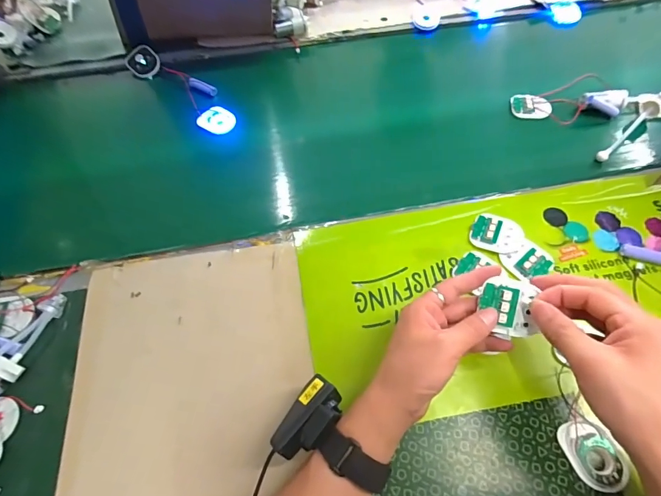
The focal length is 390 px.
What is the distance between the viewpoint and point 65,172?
0.890 meters

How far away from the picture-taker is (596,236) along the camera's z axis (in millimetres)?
468

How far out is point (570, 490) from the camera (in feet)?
1.113

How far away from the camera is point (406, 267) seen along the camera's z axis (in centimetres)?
45.9

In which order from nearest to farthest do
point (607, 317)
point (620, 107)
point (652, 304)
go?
point (607, 317) → point (652, 304) → point (620, 107)

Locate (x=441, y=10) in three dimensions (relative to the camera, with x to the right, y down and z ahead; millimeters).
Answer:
(215, -460, 755)

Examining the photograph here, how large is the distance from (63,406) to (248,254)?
248mm

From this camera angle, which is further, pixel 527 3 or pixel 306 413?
pixel 527 3

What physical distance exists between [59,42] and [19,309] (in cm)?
58.2

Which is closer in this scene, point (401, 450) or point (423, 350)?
point (423, 350)

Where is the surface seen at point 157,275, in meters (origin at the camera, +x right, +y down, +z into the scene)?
(-0.207, 0.032, 0.467)

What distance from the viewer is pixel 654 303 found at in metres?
0.423

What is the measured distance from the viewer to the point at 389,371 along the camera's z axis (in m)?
0.322

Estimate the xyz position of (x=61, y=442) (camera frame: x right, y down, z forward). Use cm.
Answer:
(-26.9, 19.5, 39.1)

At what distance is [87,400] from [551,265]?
0.529m

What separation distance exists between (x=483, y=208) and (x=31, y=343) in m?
0.546

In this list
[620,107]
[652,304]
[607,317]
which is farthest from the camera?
[620,107]

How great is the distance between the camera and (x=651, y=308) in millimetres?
424

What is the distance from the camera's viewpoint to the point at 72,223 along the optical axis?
2.960ft

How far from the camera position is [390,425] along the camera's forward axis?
31.3 centimetres

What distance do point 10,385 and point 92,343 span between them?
87 millimetres

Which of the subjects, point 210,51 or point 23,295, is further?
point 210,51

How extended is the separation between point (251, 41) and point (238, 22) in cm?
3.7
